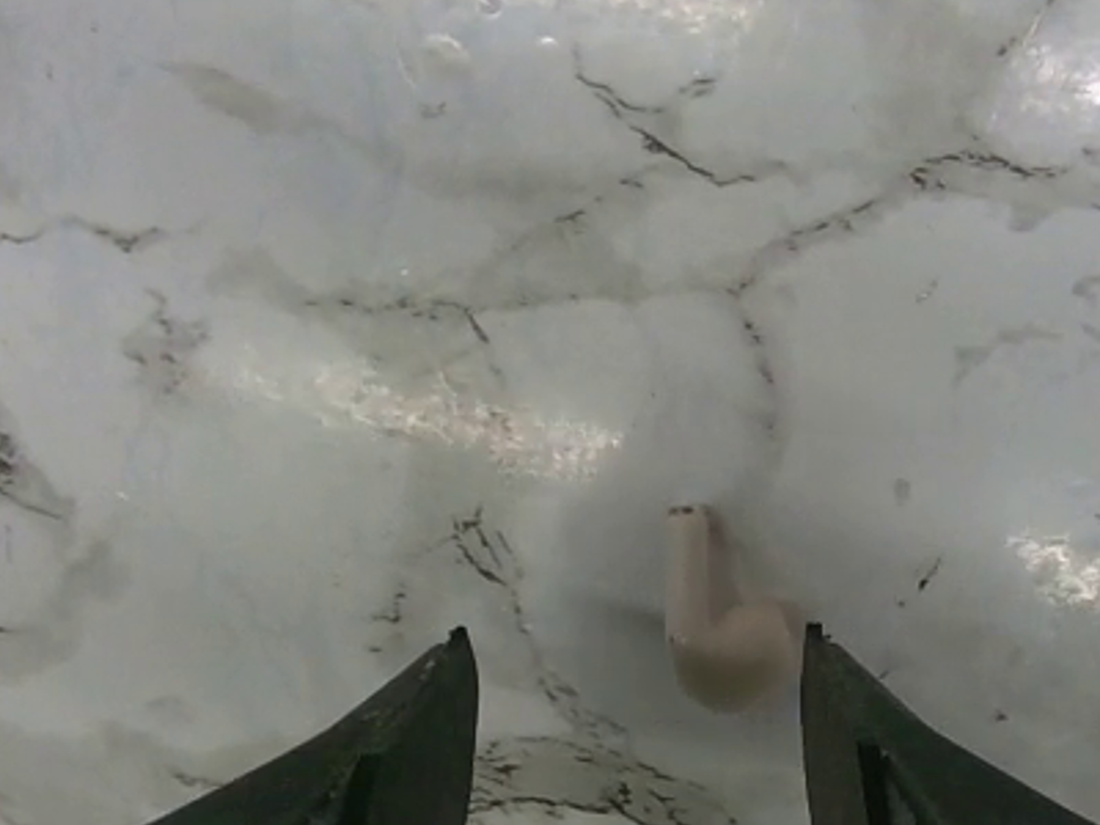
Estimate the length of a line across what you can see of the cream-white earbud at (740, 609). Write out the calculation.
Physical span ≈ 2.0 cm
Edges: (666, 609), (790, 609)
Span in pixels = 790 - 666 = 124 px
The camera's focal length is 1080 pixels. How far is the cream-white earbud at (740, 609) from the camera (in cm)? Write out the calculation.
Depth = focal length · physical span / span in pixels = 1080 · 2.0 / 124 = 17.4 cm
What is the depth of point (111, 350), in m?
0.177
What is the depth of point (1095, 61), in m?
0.140
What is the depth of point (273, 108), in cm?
16.1
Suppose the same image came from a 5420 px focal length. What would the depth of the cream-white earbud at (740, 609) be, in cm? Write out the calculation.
Depth = focal length · physical span / span in pixels = 5420 · 2.0 / 124 = 87.4 cm
